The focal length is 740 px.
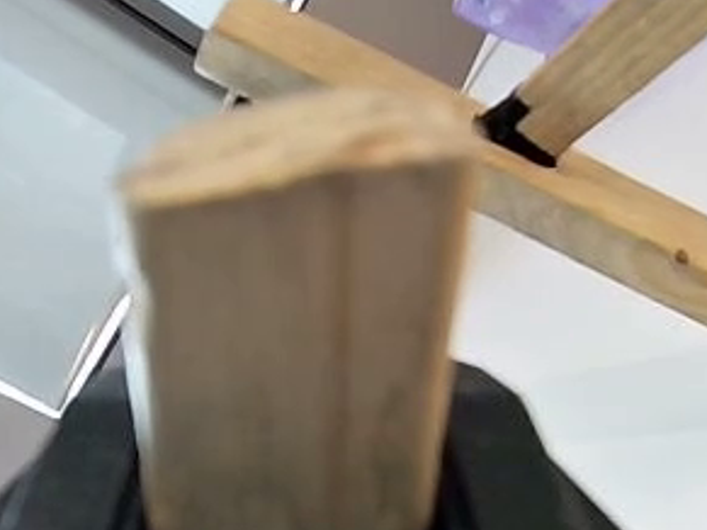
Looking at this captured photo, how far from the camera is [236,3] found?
0.23m

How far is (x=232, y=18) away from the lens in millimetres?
224

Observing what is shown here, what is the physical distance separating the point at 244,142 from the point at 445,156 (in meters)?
0.02

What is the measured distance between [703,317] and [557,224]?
56 millimetres

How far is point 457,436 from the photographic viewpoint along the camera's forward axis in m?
0.07

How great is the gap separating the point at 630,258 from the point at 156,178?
214 millimetres

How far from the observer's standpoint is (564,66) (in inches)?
8.95

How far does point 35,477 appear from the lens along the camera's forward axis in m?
0.06

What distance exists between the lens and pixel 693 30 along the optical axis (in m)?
0.21

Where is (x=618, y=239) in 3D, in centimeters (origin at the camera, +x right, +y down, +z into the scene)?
(8.1, -0.7, 24.2)

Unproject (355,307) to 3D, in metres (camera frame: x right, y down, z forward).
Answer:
(0.000, 0.003, 0.058)

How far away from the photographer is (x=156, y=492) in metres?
0.06

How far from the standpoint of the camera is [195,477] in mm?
59

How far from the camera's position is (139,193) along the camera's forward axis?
5.6cm

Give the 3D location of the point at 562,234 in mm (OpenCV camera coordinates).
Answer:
(66, -9, 247)
